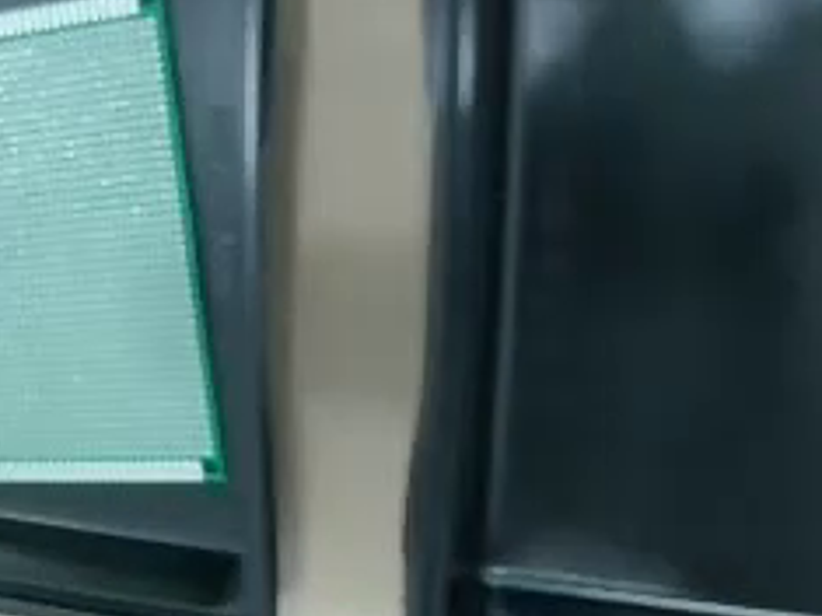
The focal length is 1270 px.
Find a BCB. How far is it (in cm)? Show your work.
Pixel: (50, 232)
Opposite edges: (18, 7), (81, 482)
Size in the image = sqrt((81 - 18)**2 + (482 - 7)**2) = 479 px
Real size ~ 12.1 cm
Depth = focal length * real size / size in the image = 1270 * 12.1 / 479 = 32.1 cm
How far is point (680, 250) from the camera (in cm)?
25.7
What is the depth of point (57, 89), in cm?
29.4
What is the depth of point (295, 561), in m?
0.313
